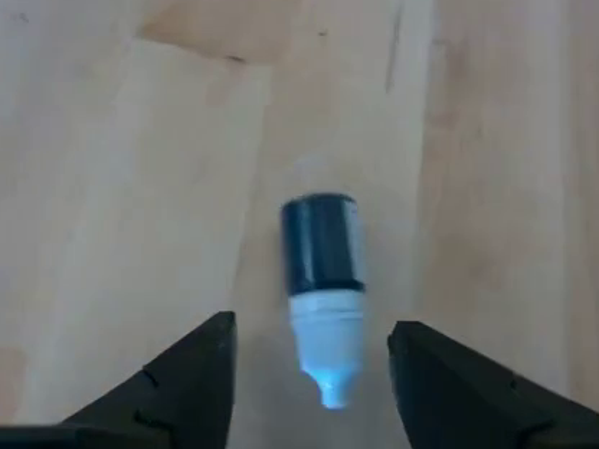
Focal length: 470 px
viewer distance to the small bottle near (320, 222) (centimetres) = 11
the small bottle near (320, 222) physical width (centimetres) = 2
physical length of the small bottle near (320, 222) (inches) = 2
